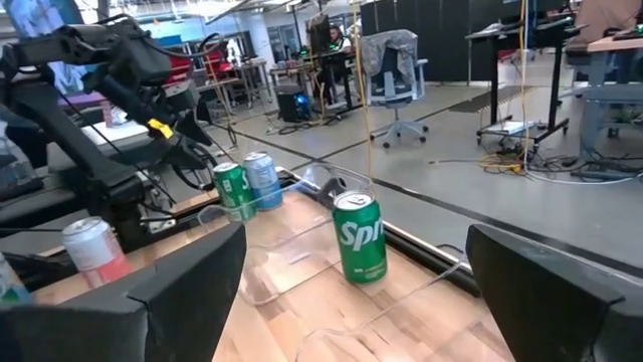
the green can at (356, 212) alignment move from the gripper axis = 1.1 inches right; 4.9 inches down.
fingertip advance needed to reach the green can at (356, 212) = 11.0 inches.
